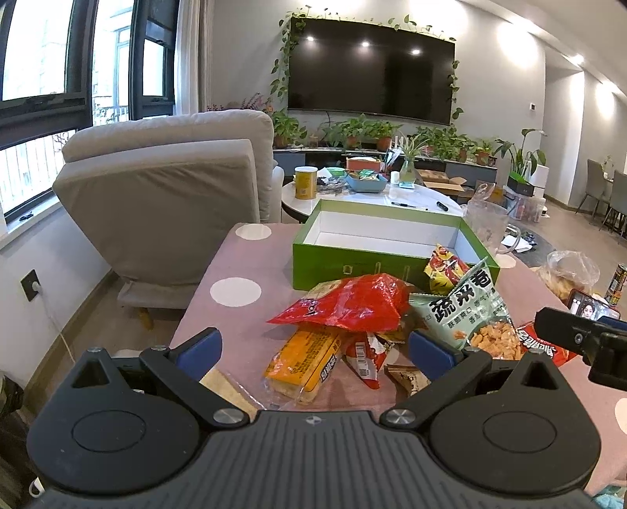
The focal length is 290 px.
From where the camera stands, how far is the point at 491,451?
1.67 inches

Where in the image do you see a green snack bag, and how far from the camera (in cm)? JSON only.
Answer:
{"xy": [474, 309], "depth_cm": 24.5}

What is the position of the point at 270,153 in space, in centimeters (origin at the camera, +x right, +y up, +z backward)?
(-11.6, 29.3, -73.5)

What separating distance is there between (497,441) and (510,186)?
125.48 inches

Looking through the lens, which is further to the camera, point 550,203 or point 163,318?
point 550,203

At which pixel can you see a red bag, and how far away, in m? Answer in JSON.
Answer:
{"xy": [348, 303], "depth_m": 0.273}

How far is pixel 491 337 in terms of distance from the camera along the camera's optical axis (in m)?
0.231

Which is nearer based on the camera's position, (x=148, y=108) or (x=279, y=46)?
(x=148, y=108)

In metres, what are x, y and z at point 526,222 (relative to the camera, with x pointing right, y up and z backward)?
(2.133, 0.423, -2.391)

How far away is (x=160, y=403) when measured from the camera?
2.33 inches

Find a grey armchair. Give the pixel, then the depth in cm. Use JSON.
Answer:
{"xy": [168, 195], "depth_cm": 61.1}

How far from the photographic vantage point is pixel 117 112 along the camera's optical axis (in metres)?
1.348

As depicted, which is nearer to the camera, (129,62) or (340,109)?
(129,62)

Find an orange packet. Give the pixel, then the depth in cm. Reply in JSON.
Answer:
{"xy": [305, 360], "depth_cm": 25.5}

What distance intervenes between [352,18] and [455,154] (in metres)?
1.656

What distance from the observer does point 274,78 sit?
7.318ft

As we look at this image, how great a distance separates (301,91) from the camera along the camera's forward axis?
2302mm

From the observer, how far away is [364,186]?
1.214m

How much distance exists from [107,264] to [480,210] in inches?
61.92

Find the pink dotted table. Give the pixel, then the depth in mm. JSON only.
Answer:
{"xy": [234, 266], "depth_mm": 463}

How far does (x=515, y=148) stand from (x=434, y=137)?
3.682 feet

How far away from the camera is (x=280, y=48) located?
210.0 centimetres
